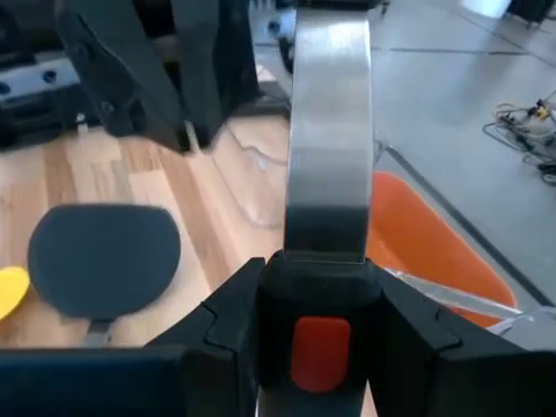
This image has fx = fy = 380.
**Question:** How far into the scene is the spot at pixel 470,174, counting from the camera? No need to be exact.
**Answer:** 8 ft

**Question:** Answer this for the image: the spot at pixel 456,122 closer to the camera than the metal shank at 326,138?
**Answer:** No

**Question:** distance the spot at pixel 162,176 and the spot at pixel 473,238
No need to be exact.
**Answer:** 6 ft

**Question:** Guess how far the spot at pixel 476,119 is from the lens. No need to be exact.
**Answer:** 10 ft

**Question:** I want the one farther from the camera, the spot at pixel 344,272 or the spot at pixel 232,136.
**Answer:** The spot at pixel 232,136

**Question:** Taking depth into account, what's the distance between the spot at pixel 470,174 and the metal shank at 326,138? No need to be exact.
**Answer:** 9 ft

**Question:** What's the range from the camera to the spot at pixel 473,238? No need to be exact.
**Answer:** 6 ft

